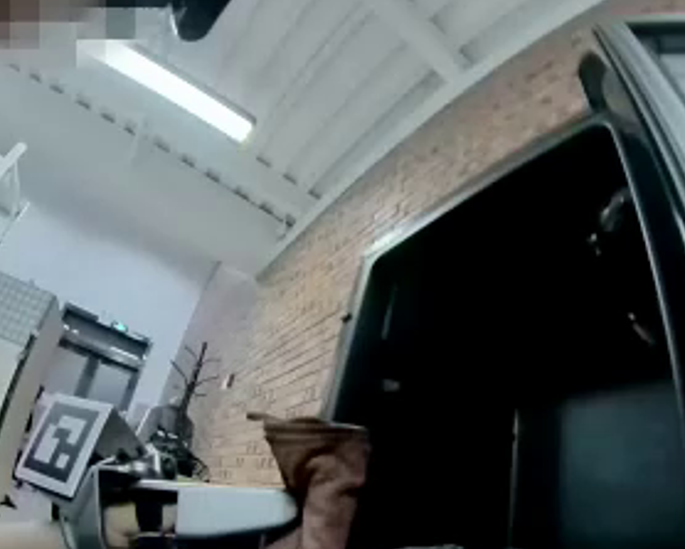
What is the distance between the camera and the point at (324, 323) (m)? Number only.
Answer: 1.53
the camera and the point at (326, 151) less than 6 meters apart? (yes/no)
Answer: yes
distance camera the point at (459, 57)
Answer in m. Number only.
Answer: 1.83
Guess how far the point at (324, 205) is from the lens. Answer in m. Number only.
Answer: 2.46
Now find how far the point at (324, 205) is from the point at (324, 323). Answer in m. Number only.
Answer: 1.13
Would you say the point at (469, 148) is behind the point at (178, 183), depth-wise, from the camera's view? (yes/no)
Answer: no
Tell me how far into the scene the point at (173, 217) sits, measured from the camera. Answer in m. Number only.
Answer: 2.99
